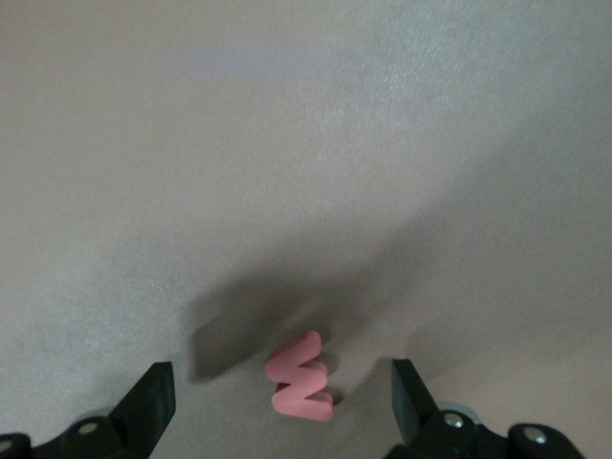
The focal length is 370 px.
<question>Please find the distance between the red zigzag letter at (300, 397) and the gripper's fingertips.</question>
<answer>That's about 1.9cm.</answer>
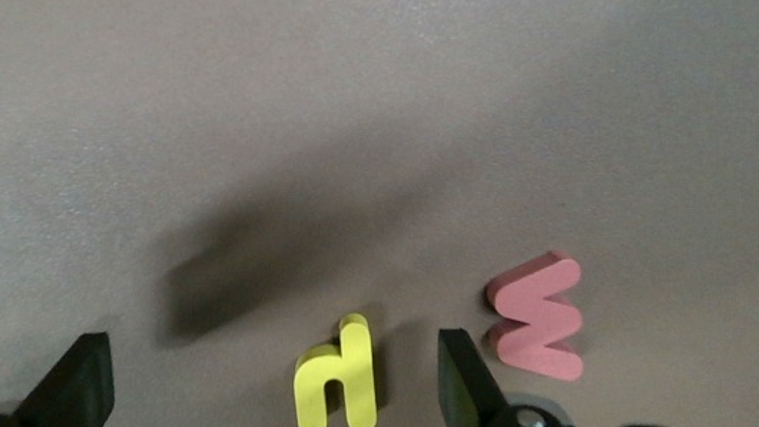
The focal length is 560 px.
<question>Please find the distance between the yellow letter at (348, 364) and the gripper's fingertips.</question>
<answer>That's about 2.3cm.</answer>
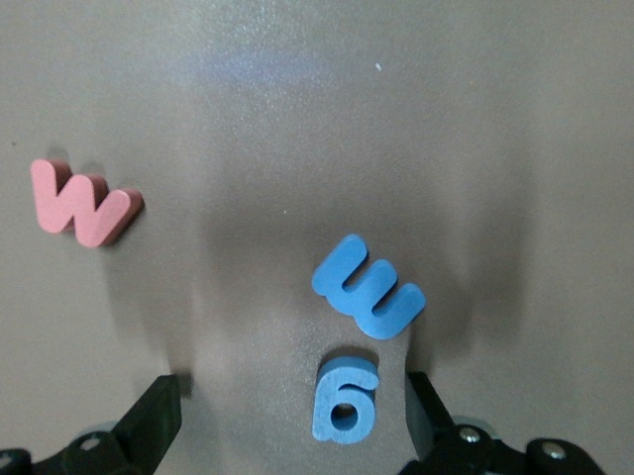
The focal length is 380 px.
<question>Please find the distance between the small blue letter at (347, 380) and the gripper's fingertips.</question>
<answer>That's about 3.3cm.</answer>
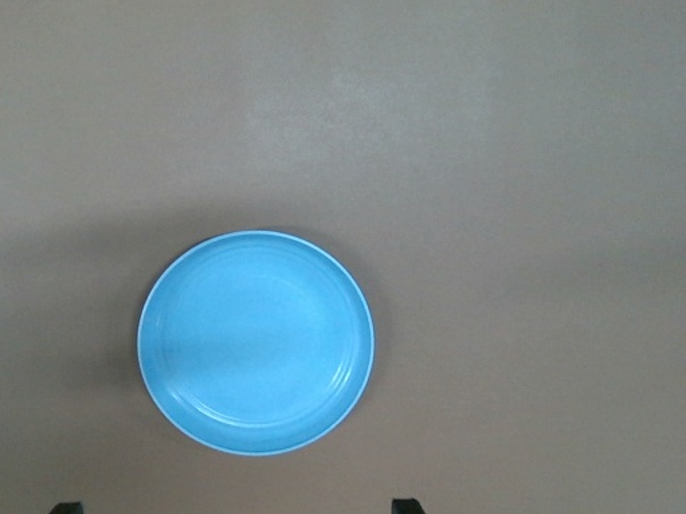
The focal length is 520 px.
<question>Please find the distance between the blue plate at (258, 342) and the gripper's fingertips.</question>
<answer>That's about 29.3cm.</answer>
